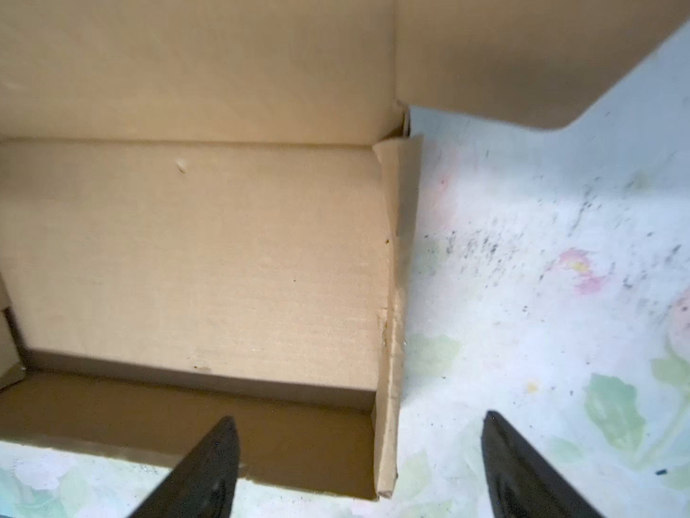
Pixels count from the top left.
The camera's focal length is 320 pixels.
Suppose the gripper doesn't move. Would the box at pixel (167, 178) need to move left to come in line with it? Return a boolean. -> False
Looking at the photo, should the gripper move up or down to increase its distance from the box at pixel (167, 178)? -> Down
